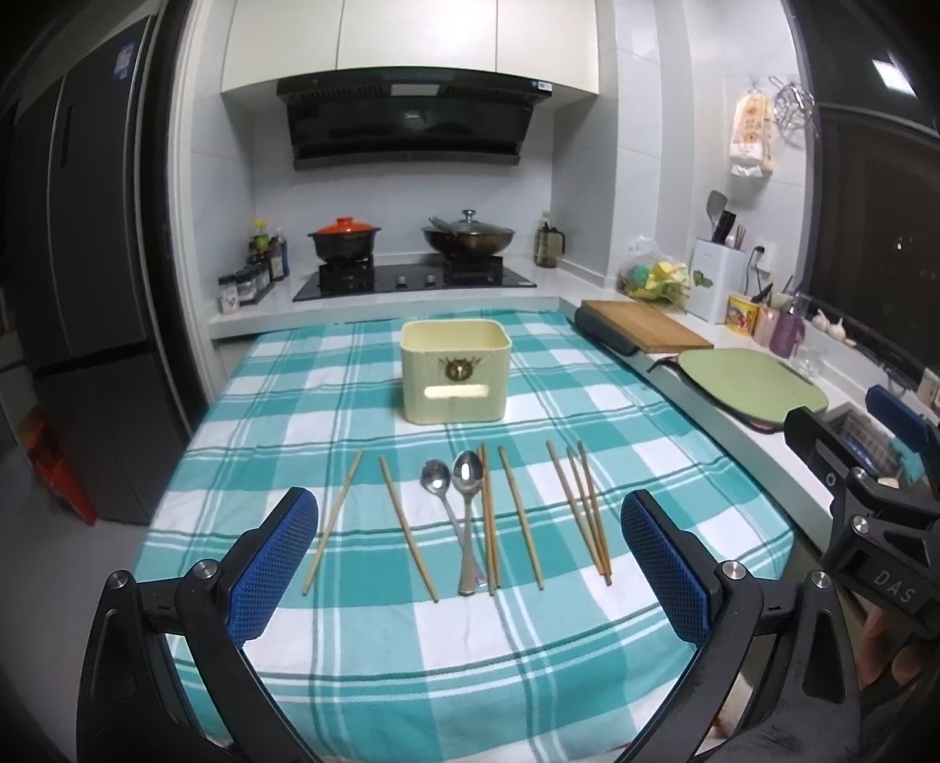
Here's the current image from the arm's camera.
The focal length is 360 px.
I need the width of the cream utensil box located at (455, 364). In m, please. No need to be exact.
Probably around 0.15m.
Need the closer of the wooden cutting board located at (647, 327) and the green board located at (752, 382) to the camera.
Looks like the green board.
